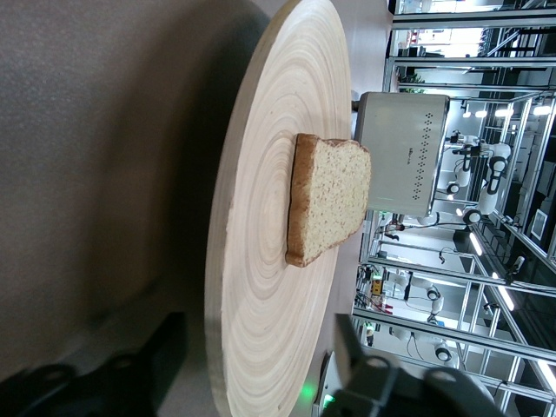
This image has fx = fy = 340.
I need the approach-axis distance from the fingertips to the slice. I need it in cm. Leave out the unit.
15.7
In the end effector frame, what up/down move lines me up with the slice? I need it in cm. Leave out the unit. Use signs: + is up.
8.1
Can you tell me the distance from the gripper's fingers to the round wooden plate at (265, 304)? I need it in cm. Leave out the unit.
9.5
Work out how far left or right the slice is from the claw. I need it in cm. Leave out the unit. Count left as positive.
-5.7
